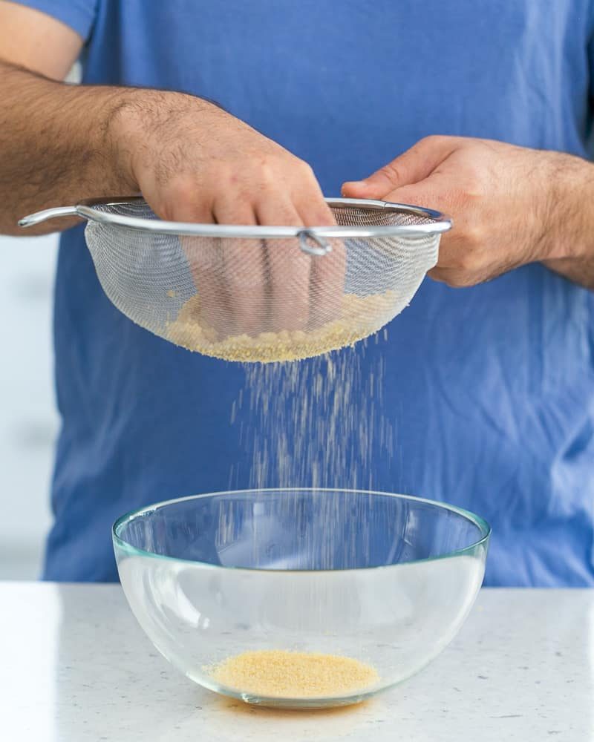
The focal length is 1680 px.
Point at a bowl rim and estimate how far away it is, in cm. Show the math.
Pixel: (162, 504)
Opposite edges: (111, 528), (488, 525)
Size in pixels = √((488 − 111)² + (528 − 525)²) = 377 px
Real size ≈ 21.2 cm
Distance from the camera = focal length × real size / size in pixels = 1680 × 21.2 / 377 = 94.5 cm
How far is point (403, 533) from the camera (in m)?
1.016
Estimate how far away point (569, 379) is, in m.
1.261
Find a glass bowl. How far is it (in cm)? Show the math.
Pixel: (300, 587)
Opposite edges: (125, 590), (478, 587)
Size in pixels = √((478 − 125)² + (590 − 587)²) = 353 px
Real size ≈ 18.9 cm
Distance from the camera = focal length × real size / size in pixels = 1680 × 18.9 / 353 = 89.9 cm
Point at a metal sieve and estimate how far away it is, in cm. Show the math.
Pixel: (259, 274)
Opposite edges: (21, 224), (422, 277)
Size in pixels = √((422 − 21)² + (277 − 224)²) = 404 px
Real size ≈ 23.2 cm
Distance from the camera = focal length × real size / size in pixels = 1680 × 23.2 / 404 = 96.5 cm
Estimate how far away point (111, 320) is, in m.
1.260
